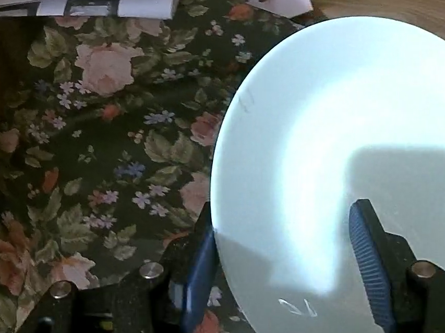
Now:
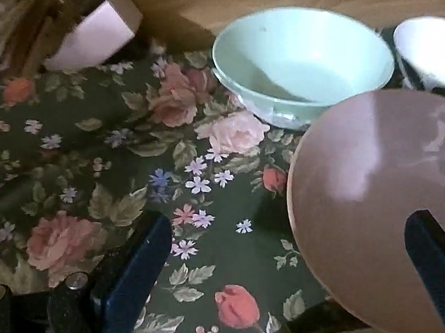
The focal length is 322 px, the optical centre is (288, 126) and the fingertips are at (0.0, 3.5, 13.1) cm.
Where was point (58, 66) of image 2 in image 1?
[266, 9]
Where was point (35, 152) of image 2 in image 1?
[226, 60]
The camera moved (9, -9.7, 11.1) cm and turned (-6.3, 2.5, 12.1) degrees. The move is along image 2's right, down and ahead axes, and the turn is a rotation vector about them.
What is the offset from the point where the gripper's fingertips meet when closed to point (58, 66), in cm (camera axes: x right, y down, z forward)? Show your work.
In image 1: (266, 9)
Lens distortion: too large to triangulate
Depth ≈ 17.3 cm
Right of the camera ≈ -15.5 cm
Down from the camera ≈ -4.0 cm
Offset = (right, down, depth) − fingertips = (-15.5, -4.0, 17.3) − (0.0, 3.5, 13.1) = (-15.5, -7.5, 4.2) cm
Between the fingers? no
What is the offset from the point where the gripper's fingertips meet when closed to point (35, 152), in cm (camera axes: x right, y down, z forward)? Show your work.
In image 1: (226, 60)
Lens distortion: too large to triangulate
Depth ≈ 16.9 cm
Right of the camera ≈ -17.3 cm
Down from the camera ≈ 1.8 cm
Offset = (right, down, depth) − fingertips = (-17.3, 1.8, 16.9) − (0.0, 3.5, 13.1) = (-17.3, -1.7, 3.8) cm
Between the fingers? no
